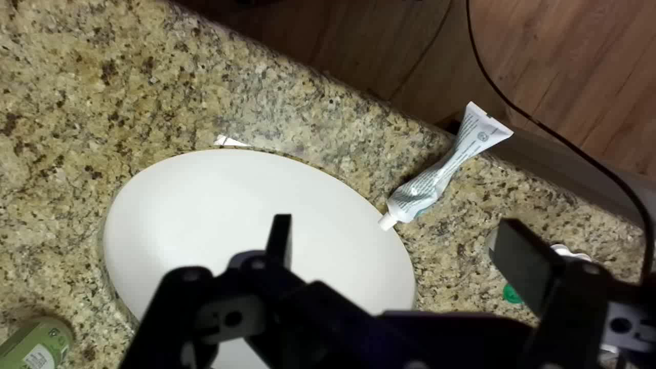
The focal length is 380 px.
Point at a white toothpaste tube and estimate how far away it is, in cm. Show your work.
Pixel: (435, 176)
Edges: (381, 228), (491, 117)
Span in the image = sqrt((491 - 381)^2 + (228 - 117)^2) = 156 px
Actual span ≈ 16.9 cm
Distance = focal length * actual span / span in the image = 380 * 16.9 / 156 = 41.2 cm
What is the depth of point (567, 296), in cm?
9.5
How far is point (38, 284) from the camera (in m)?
0.483
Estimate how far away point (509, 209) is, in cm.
43.9
